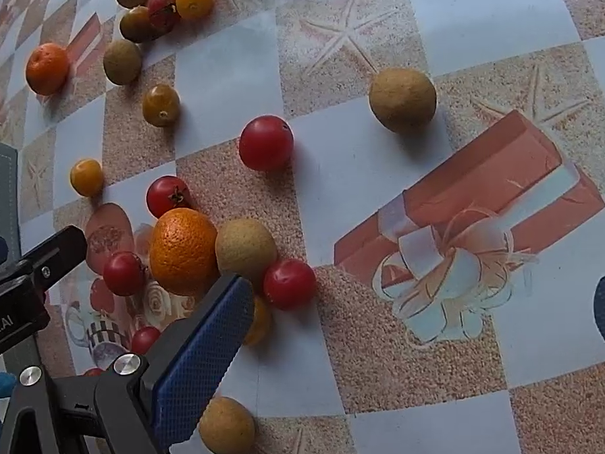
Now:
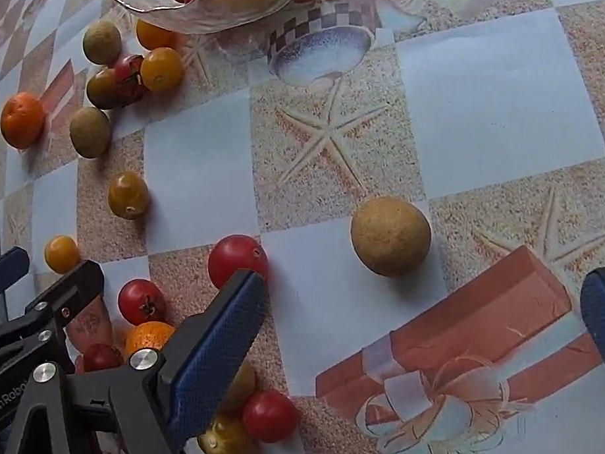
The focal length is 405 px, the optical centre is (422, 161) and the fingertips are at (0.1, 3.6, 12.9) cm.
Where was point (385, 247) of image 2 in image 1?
[399, 98]
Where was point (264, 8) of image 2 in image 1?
out of view
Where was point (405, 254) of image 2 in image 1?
[416, 105]
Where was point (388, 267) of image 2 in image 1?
[402, 117]
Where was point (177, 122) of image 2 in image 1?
[207, 43]
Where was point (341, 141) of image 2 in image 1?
[358, 38]
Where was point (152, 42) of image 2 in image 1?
out of view
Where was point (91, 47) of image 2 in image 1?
out of view
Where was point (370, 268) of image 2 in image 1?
[386, 124]
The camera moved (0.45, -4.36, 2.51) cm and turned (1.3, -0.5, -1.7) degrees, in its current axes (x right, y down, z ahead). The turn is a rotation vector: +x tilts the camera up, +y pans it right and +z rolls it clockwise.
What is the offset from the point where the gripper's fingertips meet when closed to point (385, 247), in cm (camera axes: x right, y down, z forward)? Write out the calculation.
Same point in image 1: (399, 98)
Lens distortion: small
Corrected for the turn = (399, 98) rotated by (-1.3, 0.5, 1.7) degrees = (404, 107)
Shift in y = 107 - 247 = -140 px
Pixels from centre = 107 - 161 = -54 px
Depth = (focal length * move down - pixels from centre * move ahead) / shift = (405 * (-4.36) - (-54) * 2.51) / (-140) = (-1765.8 - (-135.54)) / (-140) = -1630.26 / (-140) = 11.6 cm
Right of the camera = (x - centre x) * depth / focal length = (385 - 422) * 11.6 / 405 = -1.1 cm
Down from the camera = (y - centre y) * depth / focal length = (247 - 161) * 11.6 / 405 = 2.5 cm
Offset = (right, down, depth) - fingertips = (-1.1, 2.5, 11.6) - (0.1, 3.6, 12.9) = (-1.2, -1.1, -1.3) cm
Would the fingertips close on that exact spot? maybe
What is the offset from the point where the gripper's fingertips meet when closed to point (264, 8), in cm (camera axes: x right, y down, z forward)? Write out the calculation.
Same point in image 1: out of view, so can't triangulate
Depth: about 15.0 cm
Right of the camera: about -6.5 cm
Down from the camera: about -6.3 cm
Offset = (right, down, depth) - fingertips = (-6.5, -6.3, 15.0) - (0.1, 3.6, 12.9) = (-6.6, -9.9, 2.1) cm
Would the fingertips close on that exact spot? no
